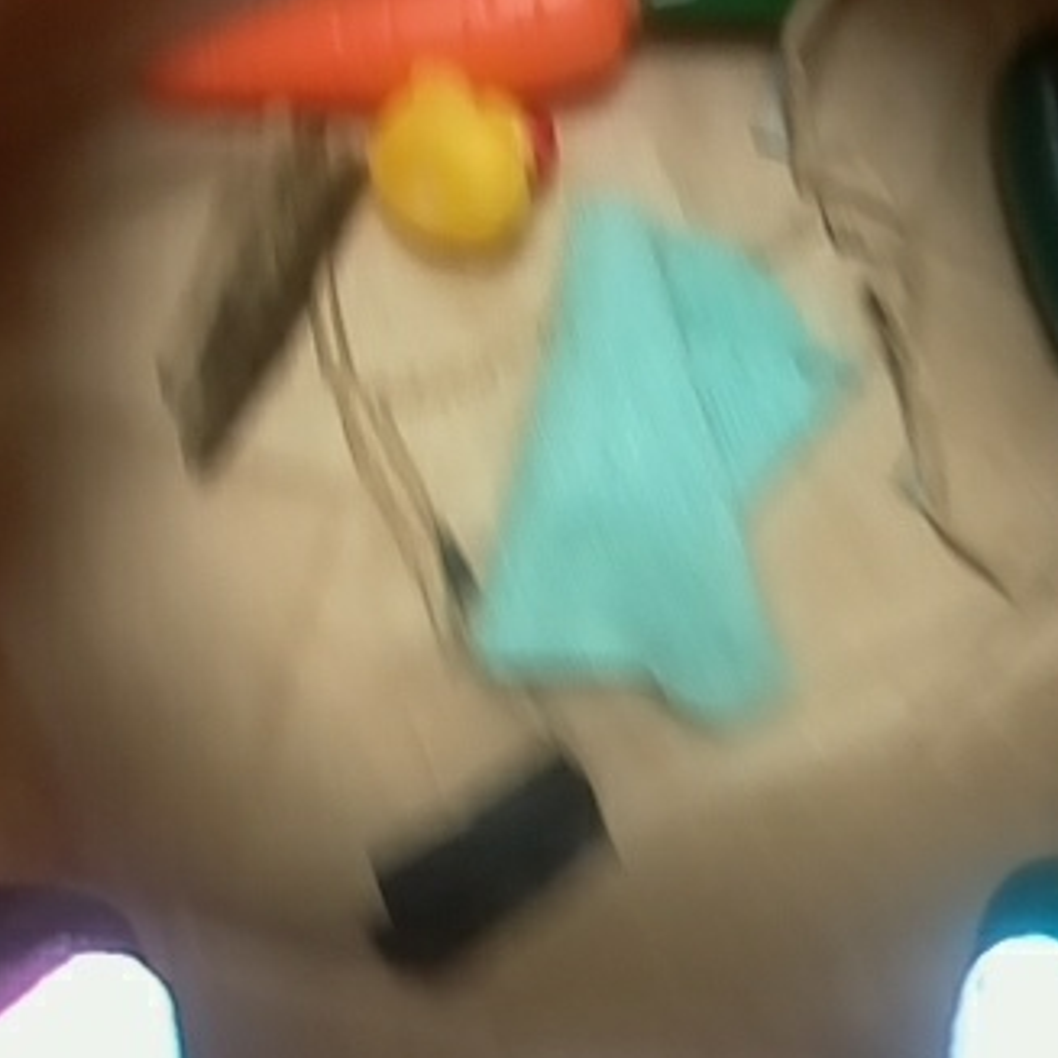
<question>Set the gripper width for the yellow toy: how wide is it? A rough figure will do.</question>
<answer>Around 32mm, I'd say.</answer>
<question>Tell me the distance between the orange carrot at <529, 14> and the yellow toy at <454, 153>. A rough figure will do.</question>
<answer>~29mm</answer>
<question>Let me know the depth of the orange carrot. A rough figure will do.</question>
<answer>About 192mm from the camera.</answer>
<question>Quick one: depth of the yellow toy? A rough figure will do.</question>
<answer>Close to 193mm.</answer>
